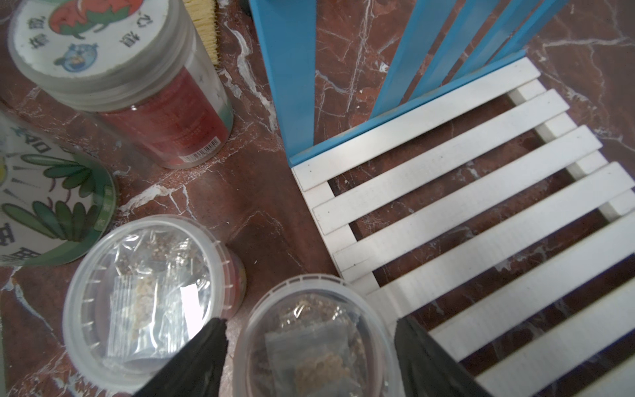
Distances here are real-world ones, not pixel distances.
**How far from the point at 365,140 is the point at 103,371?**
7.2 inches

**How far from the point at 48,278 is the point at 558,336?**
13.4 inches

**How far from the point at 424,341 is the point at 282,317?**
2.2 inches

